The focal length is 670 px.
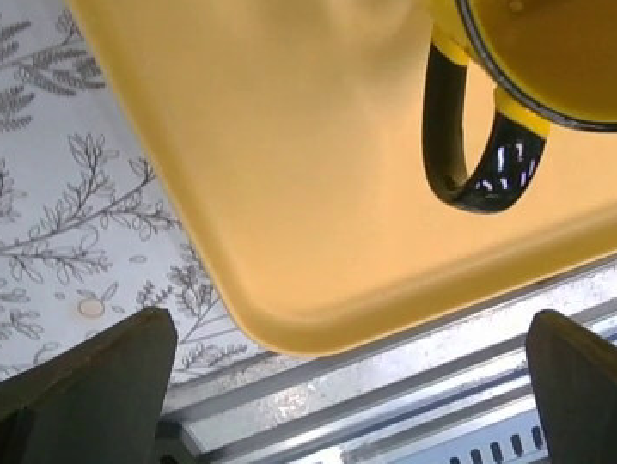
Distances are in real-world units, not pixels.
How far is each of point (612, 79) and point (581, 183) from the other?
0.100 m

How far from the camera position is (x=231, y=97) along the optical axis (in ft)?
0.712

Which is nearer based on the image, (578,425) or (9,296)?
(578,425)

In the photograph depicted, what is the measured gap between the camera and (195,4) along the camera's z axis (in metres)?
0.201

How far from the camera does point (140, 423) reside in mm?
132

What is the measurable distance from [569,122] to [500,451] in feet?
0.781

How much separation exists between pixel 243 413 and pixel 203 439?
0.022 meters

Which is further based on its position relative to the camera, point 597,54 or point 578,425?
point 597,54

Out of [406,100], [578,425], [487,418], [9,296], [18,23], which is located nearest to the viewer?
[578,425]

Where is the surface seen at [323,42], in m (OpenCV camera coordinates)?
(0.005, -0.060, 0.211)

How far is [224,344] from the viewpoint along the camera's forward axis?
273 mm

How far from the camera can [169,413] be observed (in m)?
0.288

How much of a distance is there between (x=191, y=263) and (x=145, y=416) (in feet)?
0.387

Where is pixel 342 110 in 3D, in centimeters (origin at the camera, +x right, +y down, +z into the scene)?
(1.2, -4.0, 22.4)

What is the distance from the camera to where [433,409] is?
0.308 m

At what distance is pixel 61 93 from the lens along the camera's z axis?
21.3 centimetres

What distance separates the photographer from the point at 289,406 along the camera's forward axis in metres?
0.294

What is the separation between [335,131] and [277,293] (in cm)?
6.9

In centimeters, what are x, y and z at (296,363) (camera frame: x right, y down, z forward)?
(-0.5, 5.5, 28.2)

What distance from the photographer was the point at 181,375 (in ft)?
0.912

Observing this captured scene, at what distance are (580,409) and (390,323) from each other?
15.4 cm

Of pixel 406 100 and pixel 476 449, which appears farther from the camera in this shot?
pixel 476 449

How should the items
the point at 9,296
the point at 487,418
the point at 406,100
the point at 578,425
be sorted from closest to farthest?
1. the point at 578,425
2. the point at 406,100
3. the point at 9,296
4. the point at 487,418
